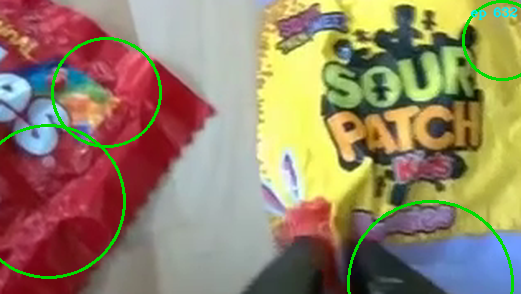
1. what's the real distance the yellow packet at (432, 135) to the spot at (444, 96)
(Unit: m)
0.008 meters
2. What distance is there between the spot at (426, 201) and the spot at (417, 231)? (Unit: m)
0.006 meters
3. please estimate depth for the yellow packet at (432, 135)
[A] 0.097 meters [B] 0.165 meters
[A]
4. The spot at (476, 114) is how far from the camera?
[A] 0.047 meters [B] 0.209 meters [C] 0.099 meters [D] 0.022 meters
[C]
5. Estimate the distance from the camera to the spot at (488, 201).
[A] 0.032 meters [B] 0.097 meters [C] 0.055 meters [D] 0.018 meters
[B]
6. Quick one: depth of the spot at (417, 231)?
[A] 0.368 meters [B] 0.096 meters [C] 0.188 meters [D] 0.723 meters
[B]
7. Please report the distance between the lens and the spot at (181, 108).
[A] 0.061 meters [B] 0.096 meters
[B]
